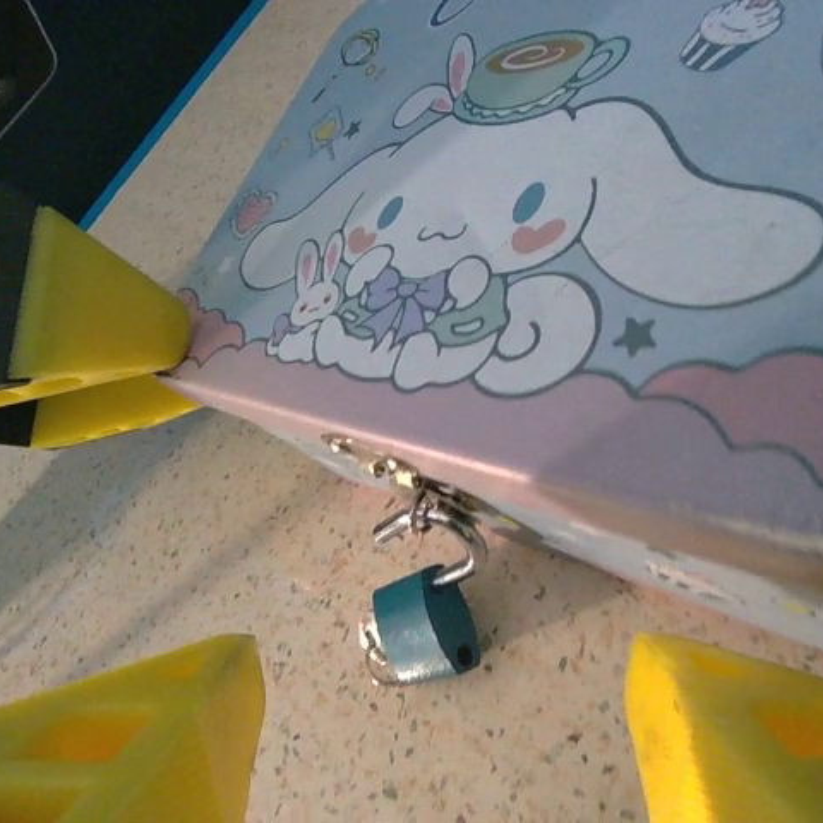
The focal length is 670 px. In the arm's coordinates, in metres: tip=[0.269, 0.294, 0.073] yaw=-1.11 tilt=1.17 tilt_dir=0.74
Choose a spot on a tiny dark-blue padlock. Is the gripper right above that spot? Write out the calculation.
Tiny dark-blue padlock: pixel (426, 628)
Going straight down, the gripper lands at: (612, 740)
Gap right in the picture ≈ -0.031 m
Gap up in the picture ≈ 0.023 m
Picture right, in the arm's axes = (cos(yaw), sin(yaw)) = (cos(-1.11), sin(-1.11)) = (0.445, -0.896)
Picture up, in the arm's axes = (-sin(yaw), cos(yaw)) = (0.896, 0.445)
Move = gap right · picture right + gap up · picture up = -0.031 · (0.445, -0.896) + 0.023 · (0.896, 0.445) = (0.007, 0.038) m
Goal = tip + move = (0.269, 0.294) + (0.007, 0.038) = (0.276, 0.332) m
Length of the move = √(0.007² + 0.038²) = 0.039 m
Lined up (within 0.02 m)? 0.039 ≥ 0.02, so no
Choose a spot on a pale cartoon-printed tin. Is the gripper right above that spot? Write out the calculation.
Pale cartoon-printed tin: pixel (619, 223)
Going straight down, the gripper lands at: (612, 740)
Gap right in the picture ≈ 0.040 m
Gap up in the picture ≈ 0.053 m
Picture right, in the arm's axes = (cos(yaw), sin(yaw)) = (cos(-1.11), sin(-1.11)) = (0.445, -0.896)
Picture up, in the arm's axes = (-sin(yaw), cos(yaw)) = (0.896, 0.445)
Move = gap right · picture right + gap up · picture up = 0.040 · (0.445, -0.896) + 0.053 · (0.896, 0.445) = (0.065, -0.012) m
Goal = tip + move = (0.269, 0.294) + (0.065, -0.012) = (0.334, 0.282) m
Length of the move = √(0.065² + (-0.012)²) = 0.066 m
Lined up (within 0.02 m)? 0.066 ≥ 0.02, so no
